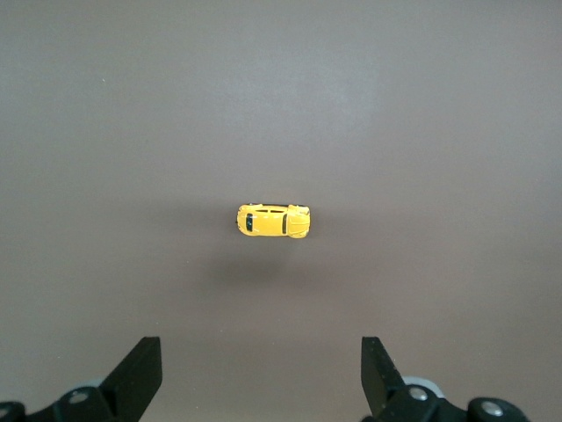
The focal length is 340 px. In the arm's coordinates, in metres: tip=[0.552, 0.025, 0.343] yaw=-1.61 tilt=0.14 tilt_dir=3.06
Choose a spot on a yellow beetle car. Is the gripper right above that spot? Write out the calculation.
Yellow beetle car: pixel (258, 219)
Where the gripper would land: (277, 208)
Gap right in the picture ≈ -0.026 m
Gap up in the picture ≈ -0.012 m
Picture right, in the arm's axes = (cos(yaw), sin(yaw)) = (cos(-1.61), sin(-1.61)) = (-0.039, -0.999)
Picture up, in the arm's axes = (-sin(yaw), cos(yaw)) = (0.999, -0.039)
Move = gap right × picture right + gap up × picture up = -0.026 × (-0.039, -0.999) + (-0.012) × (0.999, -0.039) = (-0.011, 0.026) m
New position = tip + move = (0.552, 0.025) + (-0.011, 0.026) = (0.541, 0.051) m
Length of the move = √((-0.011)² + 0.026²) = 0.028 m
Lined up (within 0.02 m)? 0.028 ≥ 0.02, so no
